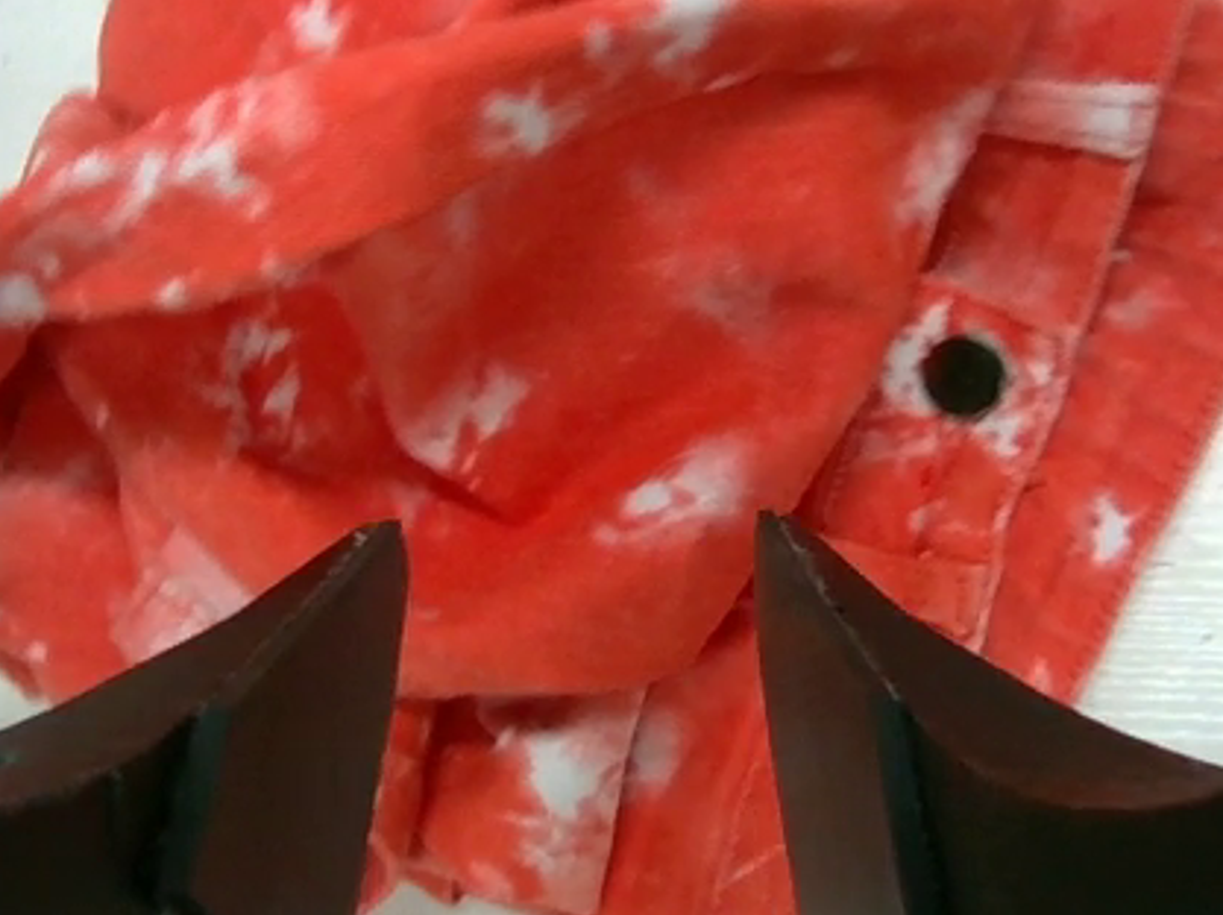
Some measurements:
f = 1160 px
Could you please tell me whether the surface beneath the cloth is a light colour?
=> Yes, the surface beneath the cloth is whitish.
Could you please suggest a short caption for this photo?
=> Crumpled red and white mottled fabric
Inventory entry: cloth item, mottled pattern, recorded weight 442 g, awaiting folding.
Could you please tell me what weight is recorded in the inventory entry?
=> The recorded weight is 442 g.
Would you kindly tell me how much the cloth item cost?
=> I'm sorry, but the price of the cloth item can't be told from the photo.
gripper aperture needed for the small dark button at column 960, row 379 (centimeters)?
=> 1.8
